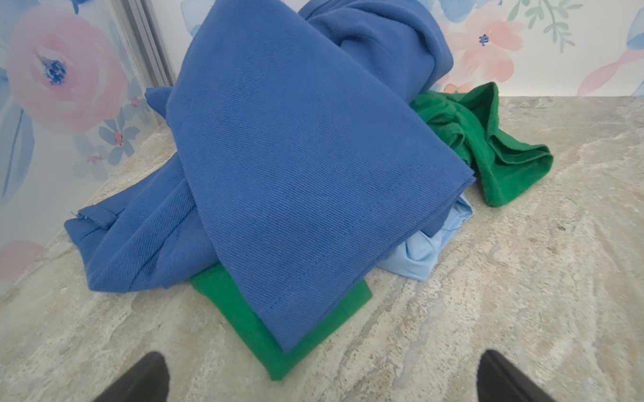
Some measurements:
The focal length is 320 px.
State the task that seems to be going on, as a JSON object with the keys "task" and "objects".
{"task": "handling or sorting a pile of clothes", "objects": "fabric garments"}

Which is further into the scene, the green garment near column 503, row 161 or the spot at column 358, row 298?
the green garment near column 503, row 161

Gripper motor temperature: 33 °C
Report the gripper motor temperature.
33 °C

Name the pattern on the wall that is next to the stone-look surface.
Pastel flowers and leaves

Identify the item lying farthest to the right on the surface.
It is a crumpled green piece of fabric, possibly a garment.

